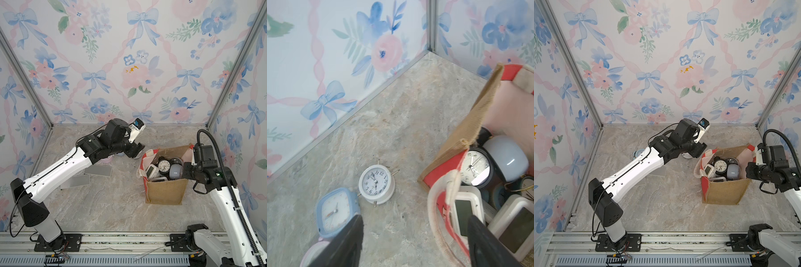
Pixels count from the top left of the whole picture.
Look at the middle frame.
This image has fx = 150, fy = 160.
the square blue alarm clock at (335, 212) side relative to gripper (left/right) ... Left
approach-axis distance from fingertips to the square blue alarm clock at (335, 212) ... 17.6 cm
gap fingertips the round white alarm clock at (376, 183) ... 30.3 cm
